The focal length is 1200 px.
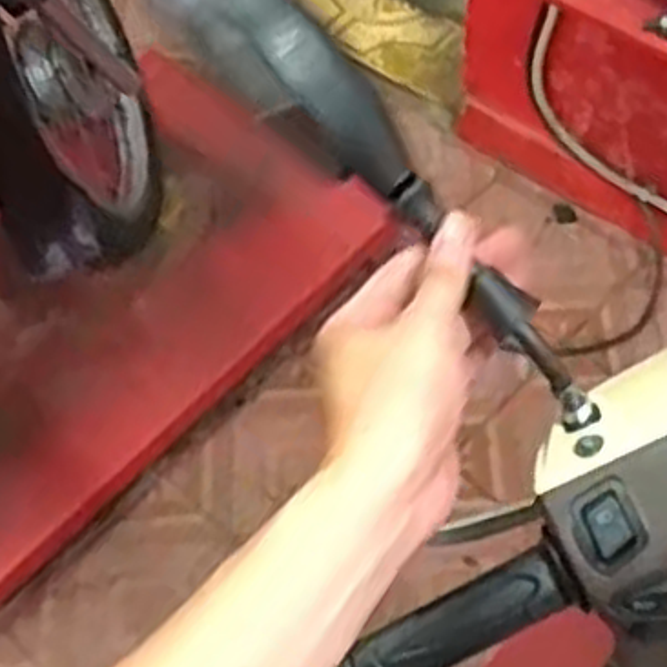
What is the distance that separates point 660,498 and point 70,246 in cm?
116.1

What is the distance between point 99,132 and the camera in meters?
1.820

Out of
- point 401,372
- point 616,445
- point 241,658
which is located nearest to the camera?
point 241,658

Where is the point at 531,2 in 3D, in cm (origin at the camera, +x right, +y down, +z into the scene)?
(30.4, -50.6, 184.8)

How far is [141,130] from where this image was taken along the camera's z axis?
1895 mm

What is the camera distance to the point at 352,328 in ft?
1.622

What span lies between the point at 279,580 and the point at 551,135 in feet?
5.359

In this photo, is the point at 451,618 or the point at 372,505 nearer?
the point at 372,505

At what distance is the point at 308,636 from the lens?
0.432 m

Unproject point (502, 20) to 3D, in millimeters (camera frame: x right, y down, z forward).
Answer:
(265, -488, 1889)

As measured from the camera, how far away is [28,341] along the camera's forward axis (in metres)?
1.569

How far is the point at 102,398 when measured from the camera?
1.653 meters

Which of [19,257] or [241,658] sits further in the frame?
[19,257]

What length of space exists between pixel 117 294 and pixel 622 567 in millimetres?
1193

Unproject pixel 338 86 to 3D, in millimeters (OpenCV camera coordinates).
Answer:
(2, -101, 498)

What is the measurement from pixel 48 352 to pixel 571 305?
93.6cm

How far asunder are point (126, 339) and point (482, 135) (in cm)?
76.1

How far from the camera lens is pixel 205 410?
67.75 inches

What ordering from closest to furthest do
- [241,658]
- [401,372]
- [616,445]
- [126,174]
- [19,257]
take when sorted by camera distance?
[241,658] < [401,372] < [616,445] < [19,257] < [126,174]

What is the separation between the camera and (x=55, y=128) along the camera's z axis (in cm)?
175.4

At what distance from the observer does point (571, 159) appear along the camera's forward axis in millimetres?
1979

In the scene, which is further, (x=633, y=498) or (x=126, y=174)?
(x=126, y=174)

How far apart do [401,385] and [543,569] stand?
0.136 meters
